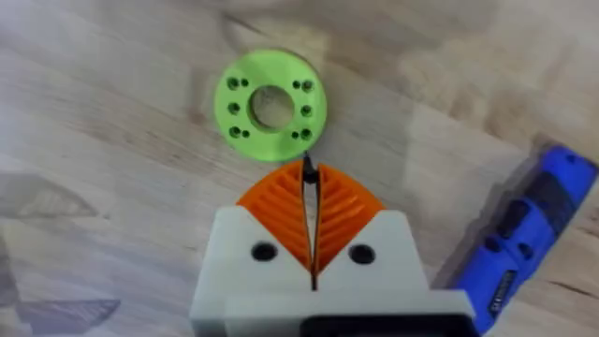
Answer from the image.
Question: Compare the depth of pixel (94, 274) and pixel (538, 227). Which is farther?
Answer: pixel (94, 274)

Question: What distance is pixel (527, 235) from the camera at? Round it.
Answer: around 29 centimetres

Question: Find the depth of pixel (55, 317). Round it.
Answer: around 37 centimetres

Question: How long would a straight line from pixel (94, 274) to pixel (55, 317) be? Round it.
Answer: around 8 centimetres

Question: Could you check if pixel (452, 159) is closer to the camera than 50 centimetres? Answer yes or no.
Answer: yes

Question: Tell me how far into the scene pixel (509, 263) sits, measured from the camera. Round it.
Answer: around 30 centimetres

